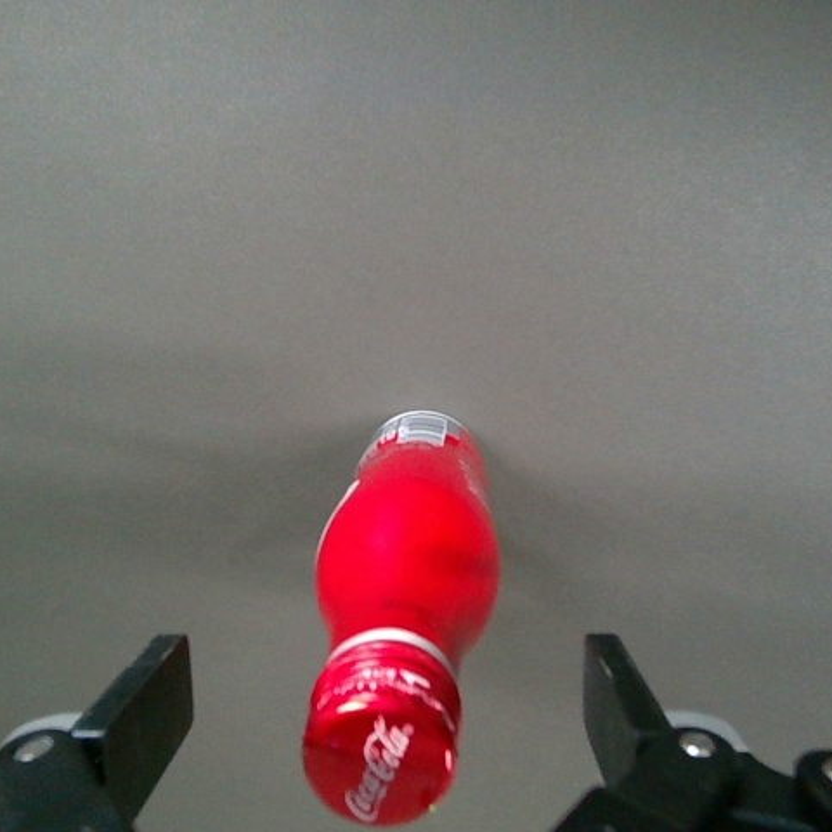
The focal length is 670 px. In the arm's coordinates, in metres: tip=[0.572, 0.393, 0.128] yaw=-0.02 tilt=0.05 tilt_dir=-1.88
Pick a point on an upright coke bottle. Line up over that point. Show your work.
Upright coke bottle: pixel (406, 555)
Spot straight below the gripper: (380, 646)
Gap right in the picture ≈ 0.008 m
Gap up in the picture ≈ 0.023 m
Picture right, in the arm's axes = (cos(yaw), sin(yaw)) = (cos(-0.02), sin(-0.02)) = (1.000, -0.020)
Picture up, in the arm's axes = (-sin(yaw), cos(yaw)) = (0.020, 1.000)
Move = gap right × picture right + gap up × picture up = 0.008 × (1.000, -0.020) + 0.023 × (0.020, 1.000) = (0.008, 0.023) m
Target = tip + move = (0.572, 0.393) + (0.008, 0.023) = (0.580, 0.416) m
Distance to move = √(0.008² + 0.023²) = 0.024 m
Lined up before moving (within 0.02 m)? 0.024 ≥ 0.02, so no
